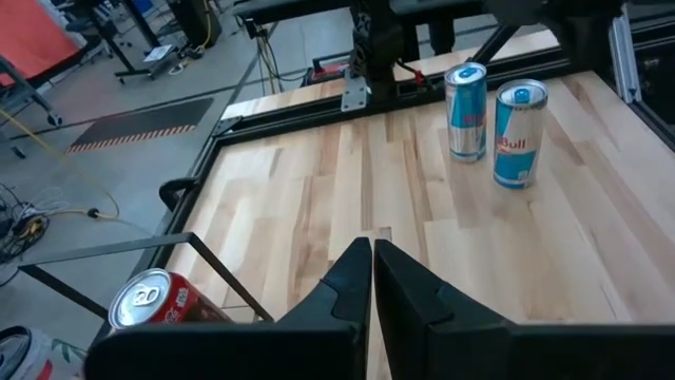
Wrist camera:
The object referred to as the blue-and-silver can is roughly 14 centimetres long.
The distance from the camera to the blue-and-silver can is 39 centimetres.
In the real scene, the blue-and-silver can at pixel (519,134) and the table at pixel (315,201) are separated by 30 centimetres, point to point.
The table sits 55 centimetres from the camera.
